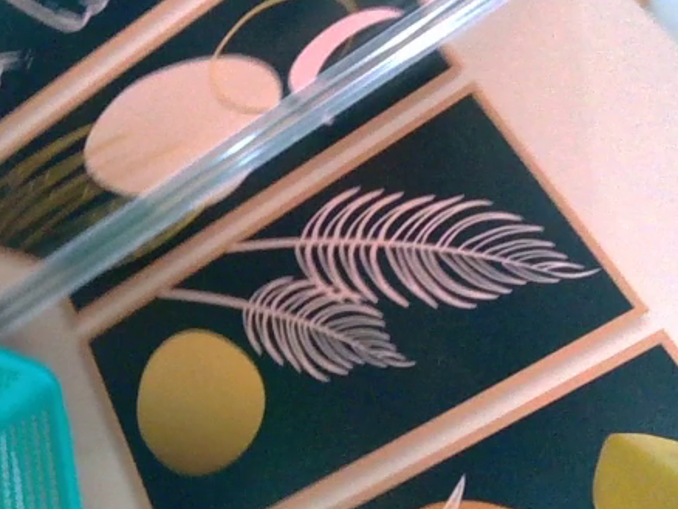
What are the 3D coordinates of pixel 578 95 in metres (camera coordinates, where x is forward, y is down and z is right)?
(0.725, -0.184, 0.274)

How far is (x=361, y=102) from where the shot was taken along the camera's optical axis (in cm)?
79.4

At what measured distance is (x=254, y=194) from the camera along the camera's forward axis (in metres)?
0.81

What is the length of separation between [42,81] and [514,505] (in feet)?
2.10

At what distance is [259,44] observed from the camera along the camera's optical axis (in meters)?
0.67

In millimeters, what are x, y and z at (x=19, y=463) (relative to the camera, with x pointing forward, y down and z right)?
(674, 240, -367)

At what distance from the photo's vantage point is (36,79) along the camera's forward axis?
54.4 cm

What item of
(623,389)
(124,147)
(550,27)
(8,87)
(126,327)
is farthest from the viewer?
(126,327)

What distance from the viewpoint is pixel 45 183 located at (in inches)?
26.90

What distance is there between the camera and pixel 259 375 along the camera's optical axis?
76.3cm

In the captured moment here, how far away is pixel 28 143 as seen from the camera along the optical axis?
0.61 meters

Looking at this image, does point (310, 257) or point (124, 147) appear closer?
point (124, 147)

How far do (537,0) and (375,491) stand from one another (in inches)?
24.12

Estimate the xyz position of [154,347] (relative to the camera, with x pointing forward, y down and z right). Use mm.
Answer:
(805, 125, -248)

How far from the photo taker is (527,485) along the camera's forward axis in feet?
2.18

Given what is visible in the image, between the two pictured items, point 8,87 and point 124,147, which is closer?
point 8,87

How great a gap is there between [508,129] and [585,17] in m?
0.16

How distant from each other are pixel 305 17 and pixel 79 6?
0.25 m

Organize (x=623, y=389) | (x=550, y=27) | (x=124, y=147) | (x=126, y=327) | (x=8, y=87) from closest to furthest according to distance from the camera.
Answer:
1. (x=8, y=87)
2. (x=623, y=389)
3. (x=124, y=147)
4. (x=550, y=27)
5. (x=126, y=327)

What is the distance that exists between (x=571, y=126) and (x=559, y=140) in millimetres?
21

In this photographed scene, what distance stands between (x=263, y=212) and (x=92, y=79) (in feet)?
0.95

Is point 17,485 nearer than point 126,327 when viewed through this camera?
Yes

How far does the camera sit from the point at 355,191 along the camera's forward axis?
775 millimetres
